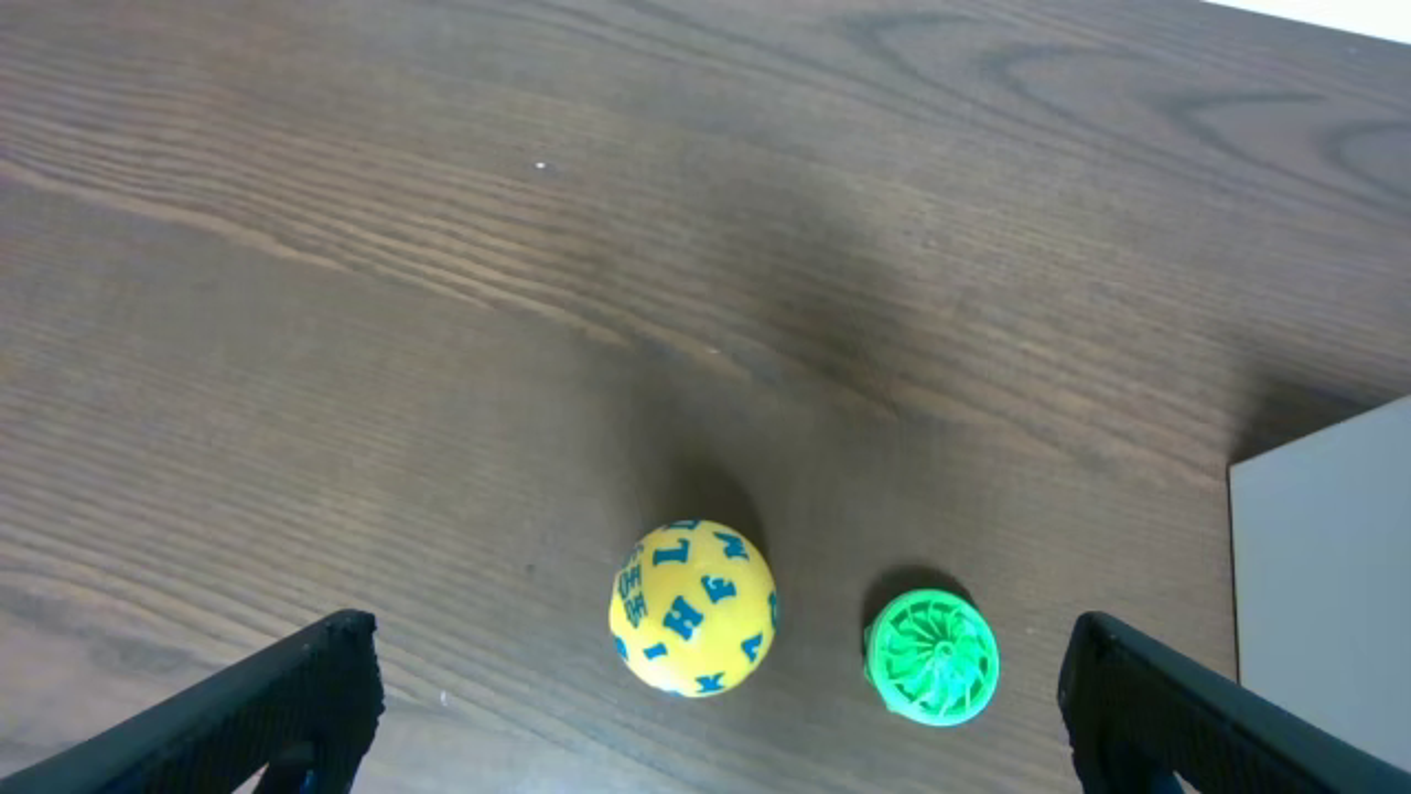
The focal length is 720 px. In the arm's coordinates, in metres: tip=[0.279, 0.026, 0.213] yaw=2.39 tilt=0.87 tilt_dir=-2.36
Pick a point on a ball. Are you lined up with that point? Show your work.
Ball: pixel (693, 609)
Where the gripper would land, going straight down: (683, 686)
Gap right in the picture ≈ 0.002 m
Gap up in the picture ≈ 0.025 m
Picture right, in the arm's axes = (cos(yaw), sin(yaw)) = (cos(2.39), sin(2.39)) = (-0.731, 0.683)
Picture up, in the arm's axes = (-sin(yaw), cos(yaw)) = (-0.683, -0.731)
Move = gap right × picture right + gap up × picture up = 0.002 × (-0.731, 0.683) + 0.025 × (-0.683, -0.731) = (-0.019, -0.017) m
Goal = tip + move = (0.279, 0.026) + (-0.019, -0.017) = (0.260, 0.009) m
Distance to move = √((-0.019)² + (-0.017)²) = 0.025 m
Lined up (within 0.02 m)? 0.025 ≥ 0.02, so no
